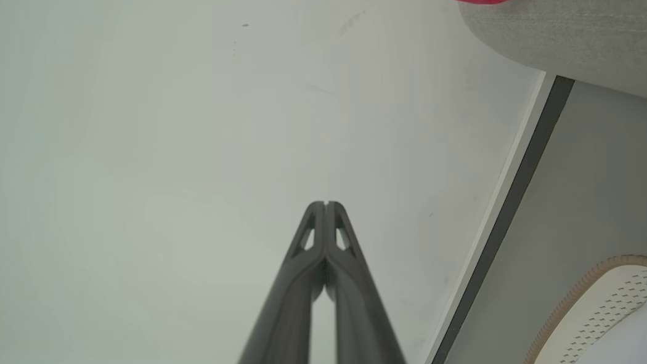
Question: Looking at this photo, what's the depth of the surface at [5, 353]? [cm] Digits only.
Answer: 80.2

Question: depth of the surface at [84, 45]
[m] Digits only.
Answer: 0.488

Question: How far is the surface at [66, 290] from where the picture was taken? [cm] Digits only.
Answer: 71.1

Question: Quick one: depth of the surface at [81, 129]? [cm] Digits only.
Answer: 54.8

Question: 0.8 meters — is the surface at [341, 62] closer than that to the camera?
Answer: Yes

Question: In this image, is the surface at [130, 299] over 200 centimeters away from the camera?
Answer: No

